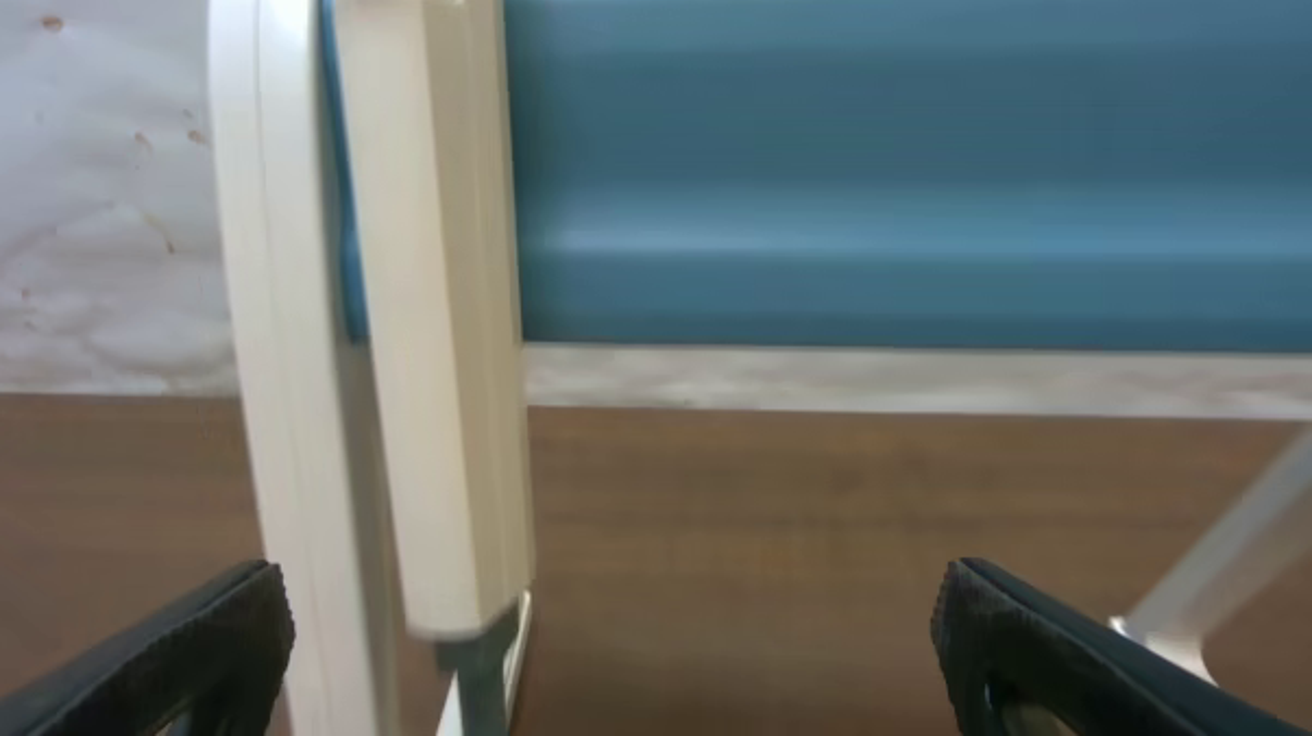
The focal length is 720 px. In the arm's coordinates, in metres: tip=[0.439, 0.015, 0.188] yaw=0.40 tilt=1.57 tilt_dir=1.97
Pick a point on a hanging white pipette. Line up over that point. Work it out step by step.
Hanging white pipette: pixel (430, 279)
Where the gripper would land: below the picture
Gap right in the picture ≈ -0.031 m
Gap up in the picture ≈ 0.039 m
Picture right, in the arm's axes = (cos(yaw), sin(yaw)) = (cos(0.40), sin(0.40)) = (0.921, 0.389)
Picture up, in the arm's axes = (-sin(yaw), cos(yaw)) = (-0.389, 0.921)
Move = gap right × picture right + gap up × picture up = -0.031 × (0.921, 0.389) + 0.039 × (-0.389, 0.921) = (-0.044, 0.024) m
Target = tip + move = (0.439, 0.015) + (-0.044, 0.024) = (0.395, 0.039) m
Distance to move = √((-0.044)² + 0.024²) = 0.050 m
Lined up before the move (within 0.02 m)? 0.050 ≥ 0.02, so no
